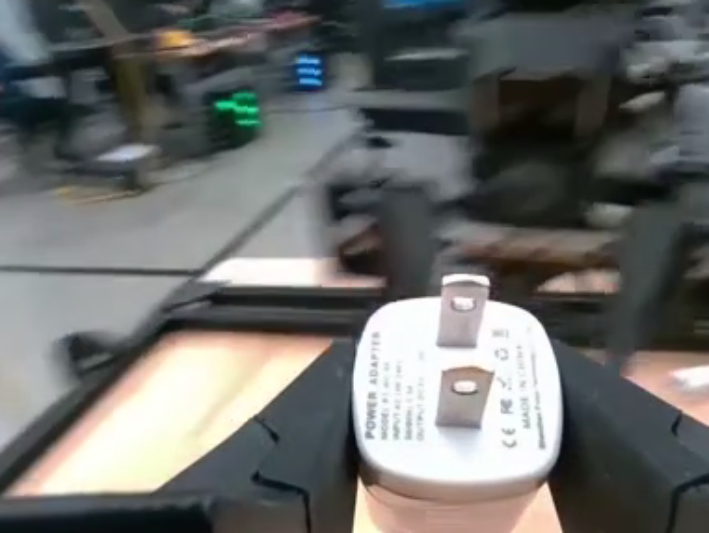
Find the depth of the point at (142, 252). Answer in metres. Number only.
3.304

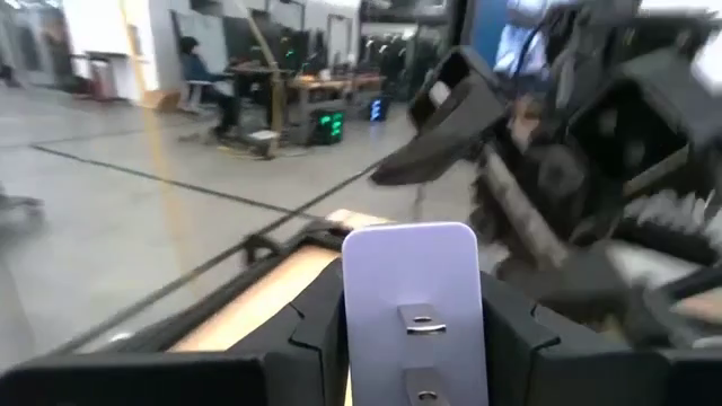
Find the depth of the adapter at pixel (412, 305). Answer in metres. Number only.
0.076

